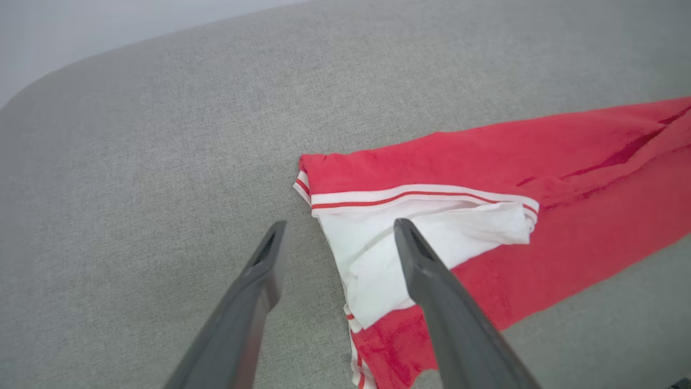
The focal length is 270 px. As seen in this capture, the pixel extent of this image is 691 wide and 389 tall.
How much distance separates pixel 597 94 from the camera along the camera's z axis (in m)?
0.252

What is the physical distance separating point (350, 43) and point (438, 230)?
216 mm

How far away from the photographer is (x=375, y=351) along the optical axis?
0.182 m

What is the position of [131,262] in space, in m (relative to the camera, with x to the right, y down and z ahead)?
(-0.170, 0.061, 0.207)

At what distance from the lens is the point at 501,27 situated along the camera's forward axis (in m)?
0.288

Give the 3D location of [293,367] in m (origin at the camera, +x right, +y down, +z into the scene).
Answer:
(-0.036, 0.129, 0.185)

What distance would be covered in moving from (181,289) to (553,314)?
0.950 ft

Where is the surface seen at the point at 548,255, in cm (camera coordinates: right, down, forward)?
(16.5, 5.5, 20.8)

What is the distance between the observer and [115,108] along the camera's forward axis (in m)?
0.262

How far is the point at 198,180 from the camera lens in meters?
0.230

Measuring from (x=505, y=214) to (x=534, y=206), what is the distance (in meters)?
0.036

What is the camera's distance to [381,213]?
8.26 inches

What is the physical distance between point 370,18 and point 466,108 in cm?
15.6

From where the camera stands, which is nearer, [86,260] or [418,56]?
[86,260]

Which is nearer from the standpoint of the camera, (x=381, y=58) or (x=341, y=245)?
(x=341, y=245)

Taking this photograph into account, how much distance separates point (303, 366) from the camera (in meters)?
0.186

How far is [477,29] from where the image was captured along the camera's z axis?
0.288m

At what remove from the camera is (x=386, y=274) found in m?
0.191

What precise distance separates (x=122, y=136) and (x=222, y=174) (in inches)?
4.55

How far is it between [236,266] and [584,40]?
42.6 cm
